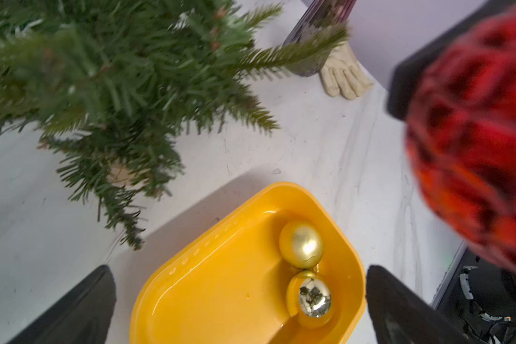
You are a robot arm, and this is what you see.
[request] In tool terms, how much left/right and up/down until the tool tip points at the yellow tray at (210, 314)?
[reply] Relative to where the gripper currently aims, the yellow tray at (210, 314) lies 3.9 centimetres to the left and 21.2 centimetres down.
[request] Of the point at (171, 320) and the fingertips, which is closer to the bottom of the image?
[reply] The point at (171, 320) is closer to the bottom edge than the fingertips.
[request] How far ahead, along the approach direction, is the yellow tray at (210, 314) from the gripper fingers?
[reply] The approach-axis offset between the TCP and the yellow tray at (210, 314) is 10.9 centimetres.
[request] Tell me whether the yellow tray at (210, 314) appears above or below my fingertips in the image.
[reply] In the image, the yellow tray at (210, 314) is below the fingertips.
